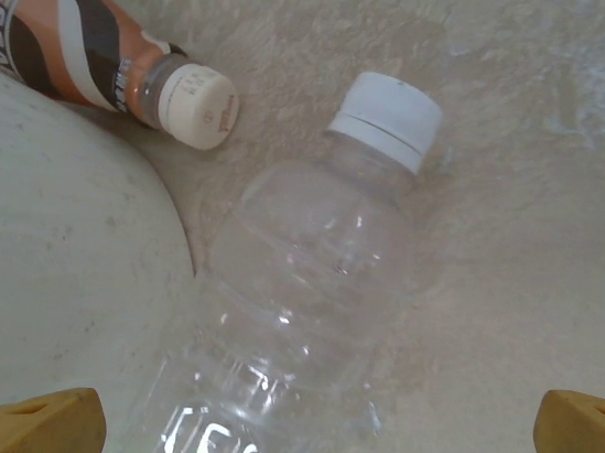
Drag the bin @ x=54, y=280 horizontally toward the nearest side edge of the frame. Which of its sides is at the front, left or right?

left

Suppose another picture is butted against this photo's left edge. Is the brown bottle @ x=82, y=53 nearer that shared border than the opposite edge?

yes

